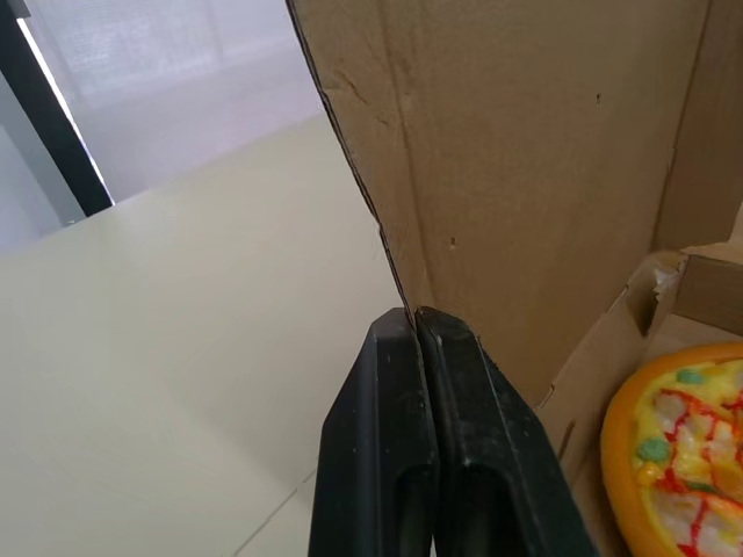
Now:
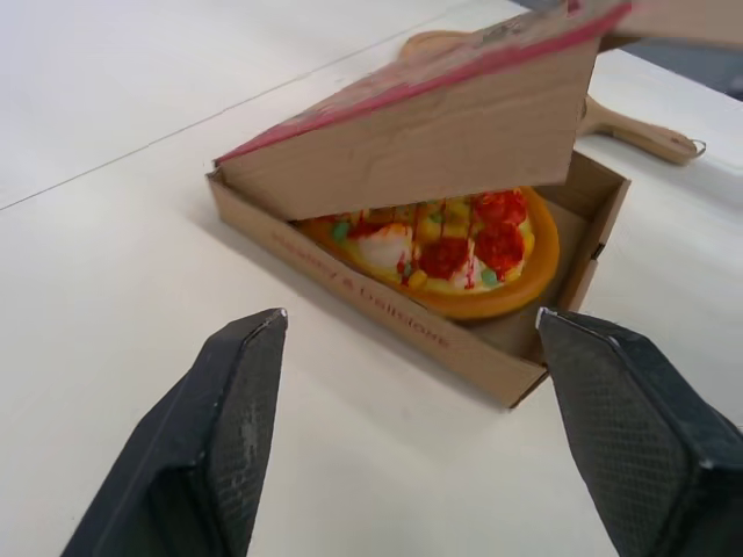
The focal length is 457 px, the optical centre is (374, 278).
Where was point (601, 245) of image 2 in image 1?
out of view
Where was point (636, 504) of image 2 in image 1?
on the gripper
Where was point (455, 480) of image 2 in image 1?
out of view
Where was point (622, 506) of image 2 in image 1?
on the gripper
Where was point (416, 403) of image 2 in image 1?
out of view
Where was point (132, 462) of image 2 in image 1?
on the gripper
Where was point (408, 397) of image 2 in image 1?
out of view
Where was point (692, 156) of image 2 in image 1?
out of view
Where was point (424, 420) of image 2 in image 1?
out of view
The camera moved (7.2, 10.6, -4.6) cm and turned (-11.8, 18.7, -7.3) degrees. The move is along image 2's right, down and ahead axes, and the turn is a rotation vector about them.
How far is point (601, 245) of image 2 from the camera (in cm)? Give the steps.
Match in image 1: out of view, so can't triangulate
Depth ≈ 25.3 cm
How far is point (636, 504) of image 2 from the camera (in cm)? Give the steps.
Match in image 1: it moves with the camera, so can't triangulate
Depth ≈ 6.7 cm
